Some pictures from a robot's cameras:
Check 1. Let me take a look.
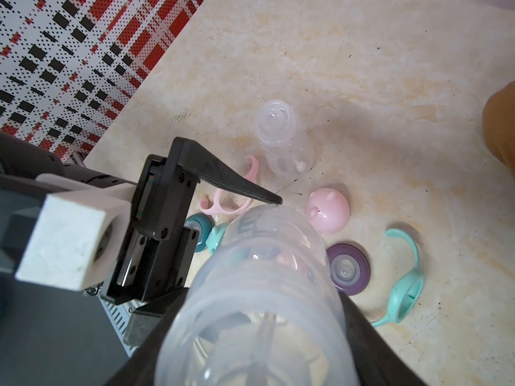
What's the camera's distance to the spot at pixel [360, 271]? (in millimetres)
The spot at pixel [360, 271] sits about 304 mm away.
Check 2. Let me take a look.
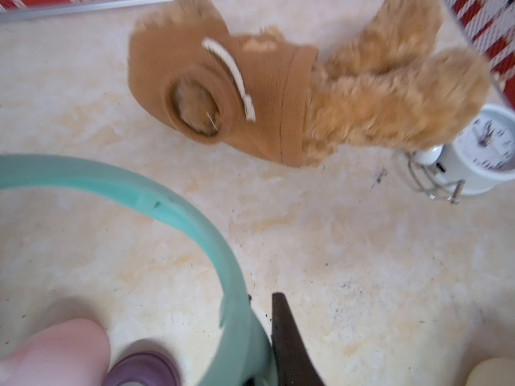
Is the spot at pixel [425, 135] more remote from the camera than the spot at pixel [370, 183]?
no
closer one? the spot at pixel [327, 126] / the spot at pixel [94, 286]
Looks like the spot at pixel [327, 126].
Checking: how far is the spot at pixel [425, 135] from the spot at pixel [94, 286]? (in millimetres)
Roughly 317 mm in a straight line.
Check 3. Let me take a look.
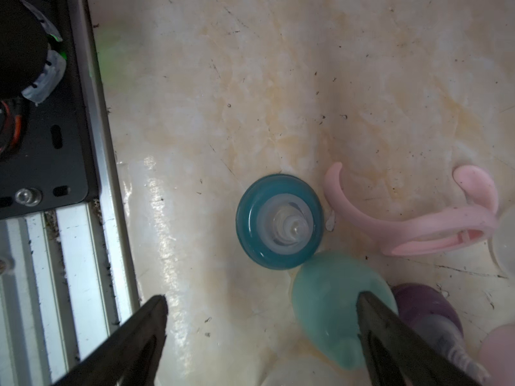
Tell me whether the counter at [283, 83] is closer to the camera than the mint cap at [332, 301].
no
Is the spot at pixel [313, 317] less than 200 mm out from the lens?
yes
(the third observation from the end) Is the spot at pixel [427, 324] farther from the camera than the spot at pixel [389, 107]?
no
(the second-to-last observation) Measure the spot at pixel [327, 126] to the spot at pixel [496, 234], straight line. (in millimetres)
239 mm
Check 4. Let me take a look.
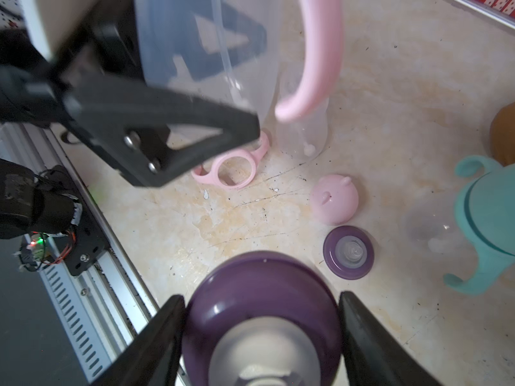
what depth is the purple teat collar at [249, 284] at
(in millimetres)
I'd say 79 mm.
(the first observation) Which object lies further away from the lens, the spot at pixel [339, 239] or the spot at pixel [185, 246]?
I think the spot at pixel [339, 239].
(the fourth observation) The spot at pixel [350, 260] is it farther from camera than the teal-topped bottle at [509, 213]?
yes
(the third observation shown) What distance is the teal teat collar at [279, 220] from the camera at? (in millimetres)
Estimated at 143 mm.
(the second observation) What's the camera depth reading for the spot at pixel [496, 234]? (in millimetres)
238 mm.
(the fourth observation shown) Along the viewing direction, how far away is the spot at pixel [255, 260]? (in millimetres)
Estimated at 85 mm.
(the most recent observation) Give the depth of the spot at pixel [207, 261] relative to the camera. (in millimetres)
The spot at pixel [207, 261] sits about 338 mm away.
